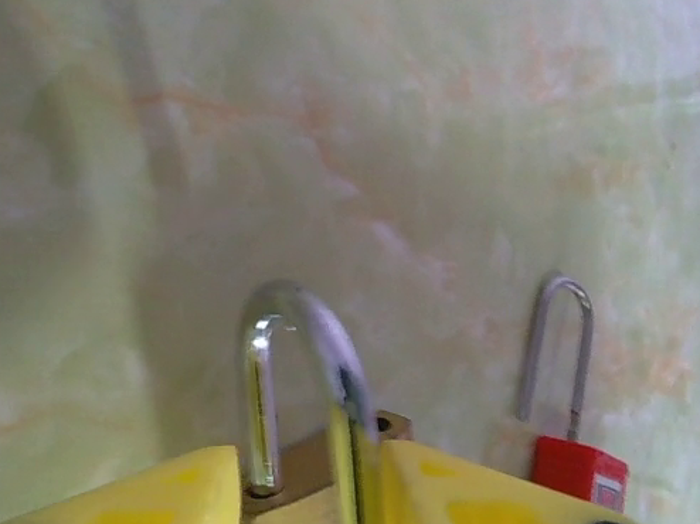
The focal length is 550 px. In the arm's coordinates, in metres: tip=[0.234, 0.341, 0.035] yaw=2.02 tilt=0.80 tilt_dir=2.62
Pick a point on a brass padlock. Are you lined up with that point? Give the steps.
Brass padlock: pixel (313, 521)
Spot straight below the gripper: (310, 470)
Gap right in the image ≈ 0.006 m
Gap up in the image ≈ -0.013 m
Image right, in the arm's axes = (cos(yaw), sin(yaw)) = (cos(2.02), sin(2.02)) = (-0.434, 0.901)
Image up, in the arm's axes = (-sin(yaw), cos(yaw)) = (-0.901, -0.434)
Move = gap right × image right + gap up × image up = 0.006 × (-0.434, 0.901) + (-0.013) × (-0.901, -0.434) = (0.009, 0.011) m
New position = tip + move = (0.234, 0.341) + (0.009, 0.011) = (0.243, 0.352) m
Length of the move = √(0.009² + 0.011²) = 0.014 m
Lined up (within 0.02 m)? 0.014 < 0.02, so yes
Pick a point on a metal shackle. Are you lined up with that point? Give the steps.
Metal shackle: pixel (556, 282)
Spot straight below the gripper: (310, 470)
Gap right in the image ≈ 0.150 m
Gap up in the image ≈ 0.022 m
Image right, in the arm's axes = (cos(yaw), sin(yaw)) = (cos(2.02), sin(2.02)) = (-0.434, 0.901)
Image up, in the arm's axes = (-sin(yaw), cos(yaw)) = (-0.901, -0.434)
Move = gap right × image right + gap up × image up = 0.150 × (-0.434, 0.901) + 0.022 × (-0.901, -0.434) = (-0.085, 0.126) m
New position = tip + move = (0.234, 0.341) + (-0.085, 0.126) = (0.149, 0.467) m
Length of the move = √((-0.085)² + 0.126²) = 0.152 m
Lined up (within 0.02 m)? 0.152 ≥ 0.02, so no
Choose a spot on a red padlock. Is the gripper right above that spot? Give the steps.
Red padlock: pixel (568, 466)
Spot straight below the gripper: (310, 470)
Gap right in the image ≈ 0.134 m
Gap up in the image ≈ -0.041 m
Image right, in the arm's axes = (cos(yaw), sin(yaw)) = (cos(2.02), sin(2.02)) = (-0.434, 0.901)
Image up, in the arm's axes = (-sin(yaw), cos(yaw)) = (-0.901, -0.434)
Move = gap right × image right + gap up × image up = 0.134 × (-0.434, 0.901) + (-0.041) × (-0.901, -0.434) = (-0.021, 0.139) m
New position = tip + move = (0.234, 0.341) + (-0.021, 0.139) = (0.213, 0.480) m
Length of the move = √((-0.021)² + 0.139²) = 0.141 m
Lined up (within 0.02 m)? 0.141 ≥ 0.02, so no
